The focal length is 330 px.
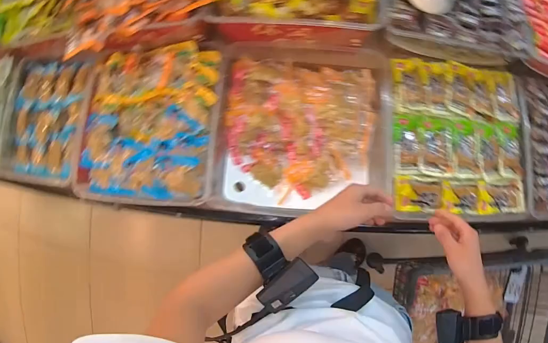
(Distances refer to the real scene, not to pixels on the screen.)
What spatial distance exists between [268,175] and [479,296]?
1.349 feet

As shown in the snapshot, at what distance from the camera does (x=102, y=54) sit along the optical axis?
1.953ft

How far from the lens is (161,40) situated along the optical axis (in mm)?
568

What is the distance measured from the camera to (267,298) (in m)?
0.352

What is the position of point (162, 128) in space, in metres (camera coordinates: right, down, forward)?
(-0.207, -0.076, 0.579)

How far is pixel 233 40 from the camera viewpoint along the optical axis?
56.5 centimetres

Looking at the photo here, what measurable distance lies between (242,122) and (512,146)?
1.699ft

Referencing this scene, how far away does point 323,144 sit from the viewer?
593 millimetres

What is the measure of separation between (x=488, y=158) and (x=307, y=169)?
347 millimetres

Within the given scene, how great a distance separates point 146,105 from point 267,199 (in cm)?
29.7

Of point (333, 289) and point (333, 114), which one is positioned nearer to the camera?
point (333, 289)

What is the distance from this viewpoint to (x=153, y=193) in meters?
0.568

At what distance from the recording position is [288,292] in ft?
1.156

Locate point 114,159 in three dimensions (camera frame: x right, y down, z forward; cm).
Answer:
(-31.2, -1.7, 58.3)

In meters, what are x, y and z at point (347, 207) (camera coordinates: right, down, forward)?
(0.090, 0.045, 0.395)

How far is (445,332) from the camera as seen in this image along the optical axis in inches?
14.50

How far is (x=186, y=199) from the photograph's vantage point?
56.5 centimetres

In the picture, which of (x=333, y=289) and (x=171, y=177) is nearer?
(x=333, y=289)

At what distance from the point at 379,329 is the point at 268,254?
0.545ft

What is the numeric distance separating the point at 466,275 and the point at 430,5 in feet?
1.339
